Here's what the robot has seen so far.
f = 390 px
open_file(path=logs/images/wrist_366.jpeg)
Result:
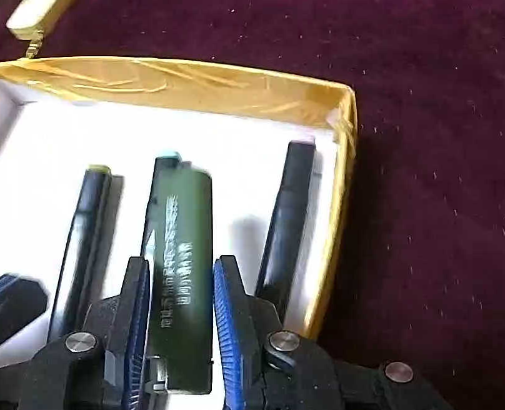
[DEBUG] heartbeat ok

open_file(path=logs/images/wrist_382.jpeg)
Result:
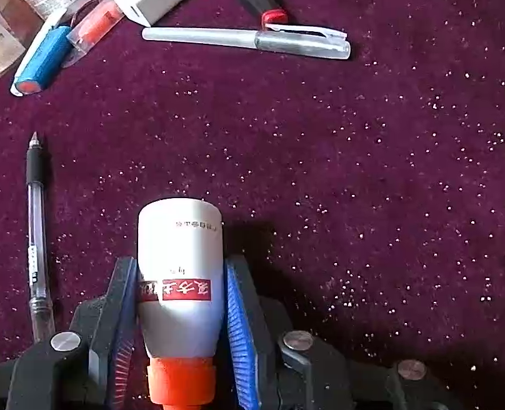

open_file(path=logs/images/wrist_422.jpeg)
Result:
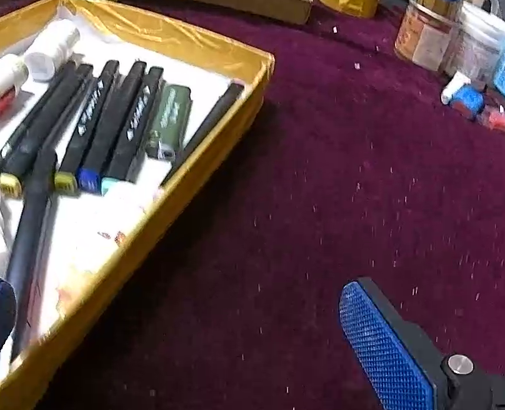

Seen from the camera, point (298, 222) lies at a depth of 24.0 cm.
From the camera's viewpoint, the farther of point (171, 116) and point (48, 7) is point (48, 7).
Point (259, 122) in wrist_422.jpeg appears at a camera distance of 30.3 cm.
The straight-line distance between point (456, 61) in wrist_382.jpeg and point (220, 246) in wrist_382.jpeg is 11.9 cm.
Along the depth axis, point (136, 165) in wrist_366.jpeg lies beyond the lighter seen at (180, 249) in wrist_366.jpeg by 5.9 cm.
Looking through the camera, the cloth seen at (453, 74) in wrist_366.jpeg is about 18.2 cm away.
